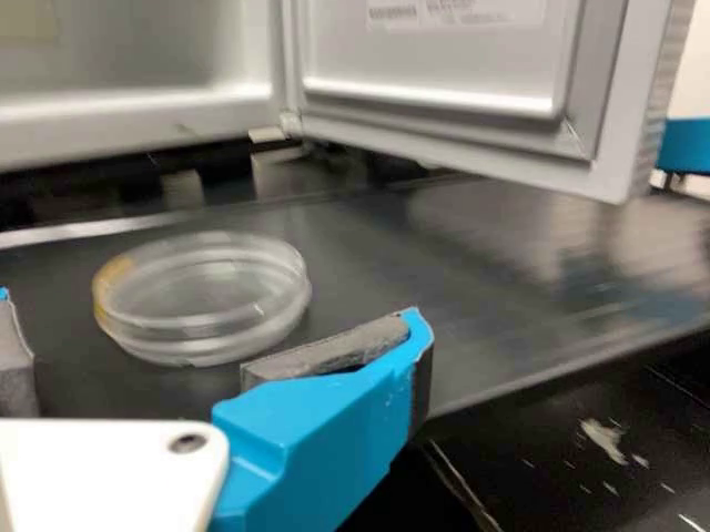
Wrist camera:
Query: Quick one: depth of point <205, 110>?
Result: Approx. 45.2 cm
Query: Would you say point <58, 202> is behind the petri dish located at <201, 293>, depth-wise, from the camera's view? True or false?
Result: True
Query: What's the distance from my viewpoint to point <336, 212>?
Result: Approx. 38.4 cm
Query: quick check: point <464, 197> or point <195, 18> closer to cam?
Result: Point <464, 197>
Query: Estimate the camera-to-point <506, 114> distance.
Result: Approx. 29.7 cm
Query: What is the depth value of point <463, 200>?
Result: Approx. 40.5 cm
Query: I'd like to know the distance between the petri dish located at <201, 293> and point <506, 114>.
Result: Approx. 20.2 cm
